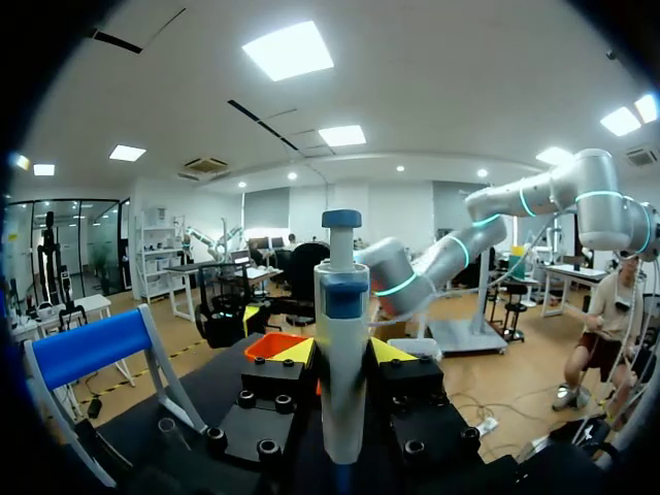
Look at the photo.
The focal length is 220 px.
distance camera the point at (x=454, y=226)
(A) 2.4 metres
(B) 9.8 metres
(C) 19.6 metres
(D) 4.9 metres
(D)

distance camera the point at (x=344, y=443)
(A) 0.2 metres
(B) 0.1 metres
(B)

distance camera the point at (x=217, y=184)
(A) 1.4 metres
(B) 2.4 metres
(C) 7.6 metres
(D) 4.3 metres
(D)

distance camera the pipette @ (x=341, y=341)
0.1 metres

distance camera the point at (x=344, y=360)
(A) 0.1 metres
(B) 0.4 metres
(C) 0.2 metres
(A)

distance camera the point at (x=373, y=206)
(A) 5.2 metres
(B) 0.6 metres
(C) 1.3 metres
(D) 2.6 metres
(A)

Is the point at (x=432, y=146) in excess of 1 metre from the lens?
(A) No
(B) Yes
(B)

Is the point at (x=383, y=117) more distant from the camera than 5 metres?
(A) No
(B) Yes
(A)

